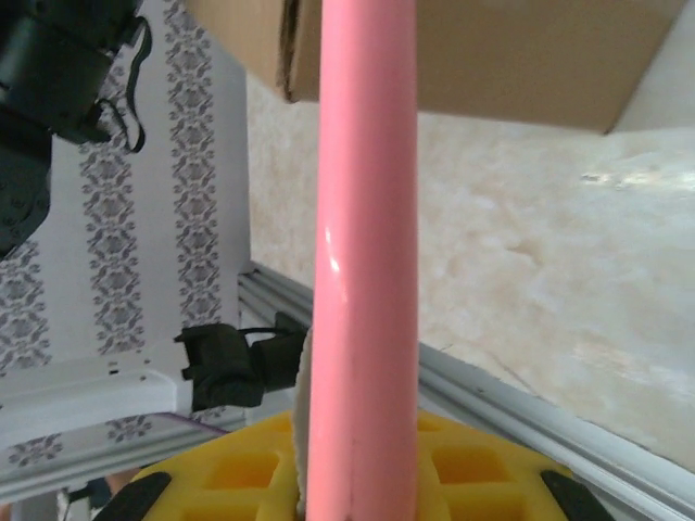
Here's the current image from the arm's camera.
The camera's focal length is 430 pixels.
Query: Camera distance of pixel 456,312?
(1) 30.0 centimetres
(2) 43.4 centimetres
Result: 1
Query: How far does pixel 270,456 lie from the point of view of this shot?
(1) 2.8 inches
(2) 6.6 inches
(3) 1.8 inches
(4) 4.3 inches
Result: 1
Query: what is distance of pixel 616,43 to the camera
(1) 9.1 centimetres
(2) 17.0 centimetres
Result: 2
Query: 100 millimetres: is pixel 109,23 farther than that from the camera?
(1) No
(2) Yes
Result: 2
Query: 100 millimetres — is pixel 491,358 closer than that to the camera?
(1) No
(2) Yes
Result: 1
